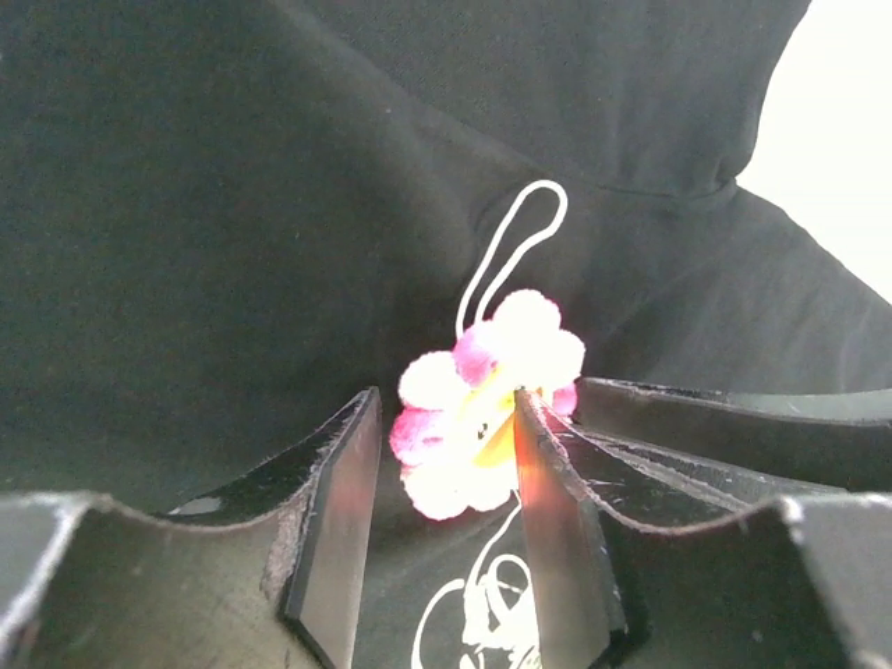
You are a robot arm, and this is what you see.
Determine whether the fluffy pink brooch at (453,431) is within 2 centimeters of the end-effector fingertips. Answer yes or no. yes
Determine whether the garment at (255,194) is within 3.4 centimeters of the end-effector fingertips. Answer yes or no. no
